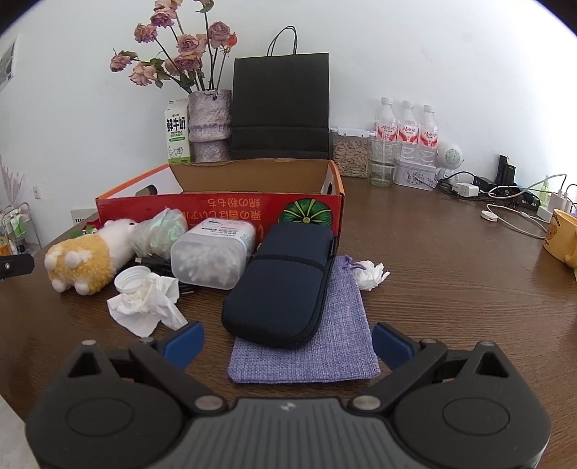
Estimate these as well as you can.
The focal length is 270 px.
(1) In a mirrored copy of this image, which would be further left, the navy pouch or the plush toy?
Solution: the navy pouch
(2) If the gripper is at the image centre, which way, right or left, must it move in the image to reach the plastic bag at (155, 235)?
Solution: left
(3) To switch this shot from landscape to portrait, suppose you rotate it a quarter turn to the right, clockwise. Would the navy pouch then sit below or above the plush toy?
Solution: below
